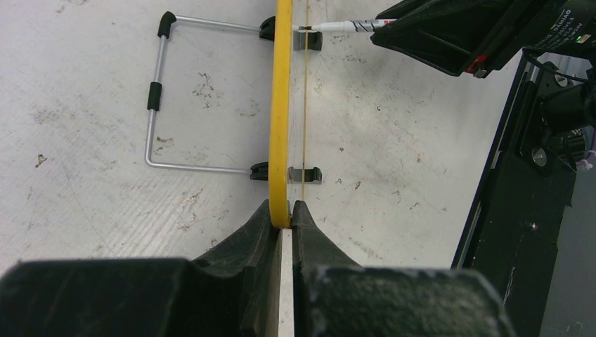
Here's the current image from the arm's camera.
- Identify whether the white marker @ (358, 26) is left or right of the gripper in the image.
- right
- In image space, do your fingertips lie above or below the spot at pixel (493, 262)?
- above
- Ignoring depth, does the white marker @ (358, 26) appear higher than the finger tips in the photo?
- yes
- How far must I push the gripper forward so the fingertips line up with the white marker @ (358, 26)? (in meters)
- about 0.183 m
